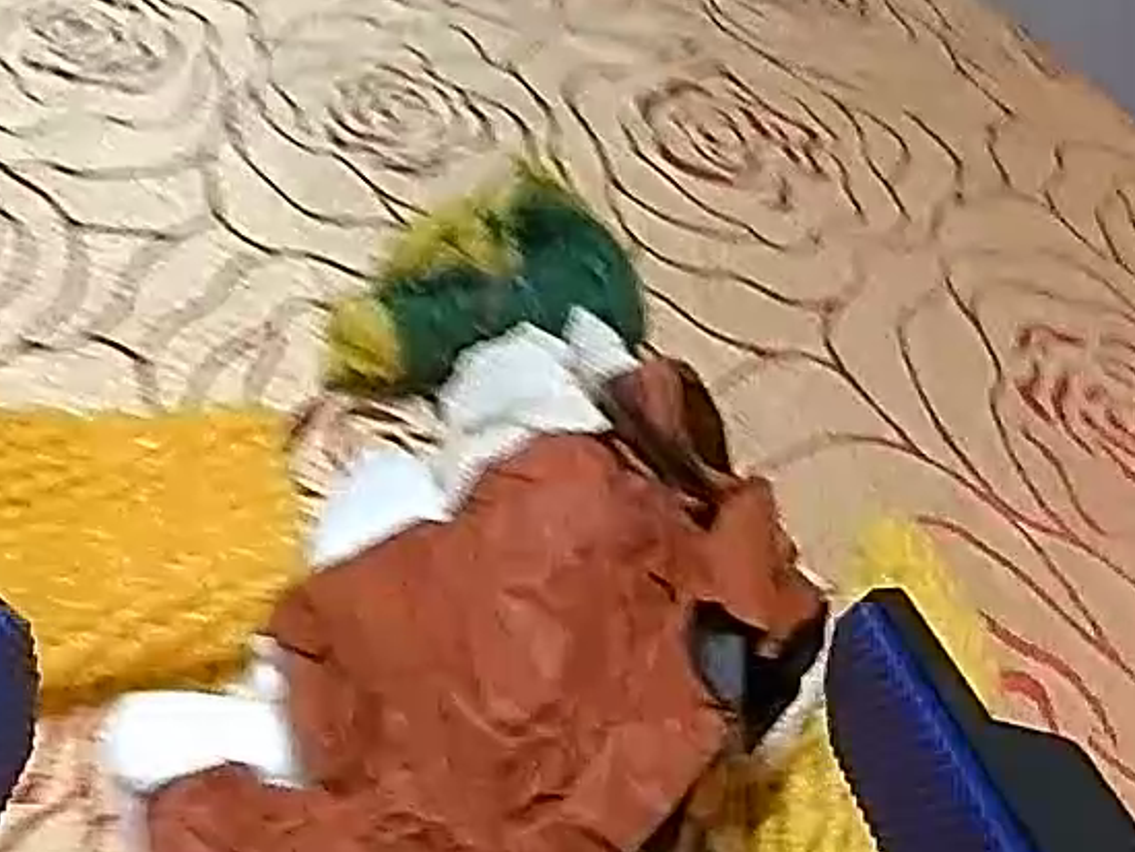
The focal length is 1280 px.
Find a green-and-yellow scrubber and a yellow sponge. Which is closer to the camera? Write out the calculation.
Green-and-yellow scrubber: pixel (508, 254), depth ≈ 29.3 cm
Yellow sponge: pixel (141, 543), depth ≈ 22.1 cm
Comparison: 22.1 < 29.3
Closer to the camera: yellow sponge
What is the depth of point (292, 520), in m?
0.230
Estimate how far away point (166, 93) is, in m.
0.396
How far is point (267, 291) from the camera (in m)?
0.313
